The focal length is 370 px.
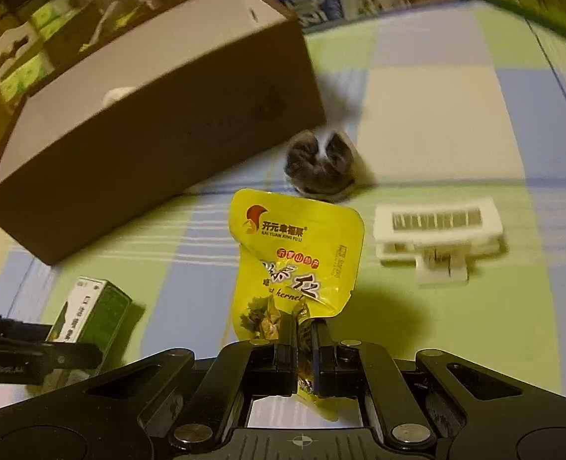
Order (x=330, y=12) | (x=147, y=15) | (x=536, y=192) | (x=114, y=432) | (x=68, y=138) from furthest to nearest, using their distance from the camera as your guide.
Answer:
(x=330, y=12) → (x=147, y=15) → (x=68, y=138) → (x=536, y=192) → (x=114, y=432)

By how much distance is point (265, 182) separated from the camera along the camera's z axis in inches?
13.08

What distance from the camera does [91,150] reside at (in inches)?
11.18

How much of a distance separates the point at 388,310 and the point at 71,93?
1.656 ft

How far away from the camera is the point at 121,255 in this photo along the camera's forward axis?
336 millimetres

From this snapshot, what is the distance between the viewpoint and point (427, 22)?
429 millimetres

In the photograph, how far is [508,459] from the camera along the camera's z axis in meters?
0.043

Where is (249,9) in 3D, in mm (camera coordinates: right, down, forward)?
(-48, -293, 432)

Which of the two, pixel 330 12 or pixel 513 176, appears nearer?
pixel 513 176

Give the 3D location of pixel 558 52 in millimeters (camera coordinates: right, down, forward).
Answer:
(339, -225, 331)

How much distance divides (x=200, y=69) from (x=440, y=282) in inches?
9.38

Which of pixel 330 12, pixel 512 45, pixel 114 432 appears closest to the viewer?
pixel 114 432

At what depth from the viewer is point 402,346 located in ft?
0.706

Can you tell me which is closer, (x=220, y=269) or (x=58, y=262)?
(x=220, y=269)

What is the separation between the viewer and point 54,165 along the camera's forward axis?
0.913 feet

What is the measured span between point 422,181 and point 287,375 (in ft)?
0.774

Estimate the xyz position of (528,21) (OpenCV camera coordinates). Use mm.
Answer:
(343, -300, 380)

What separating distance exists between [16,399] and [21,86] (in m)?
1.173

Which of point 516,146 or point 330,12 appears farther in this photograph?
point 330,12

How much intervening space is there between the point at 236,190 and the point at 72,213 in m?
0.166

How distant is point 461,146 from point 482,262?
116 millimetres

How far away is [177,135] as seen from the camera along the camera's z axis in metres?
0.308

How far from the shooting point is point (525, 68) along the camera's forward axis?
32.8cm
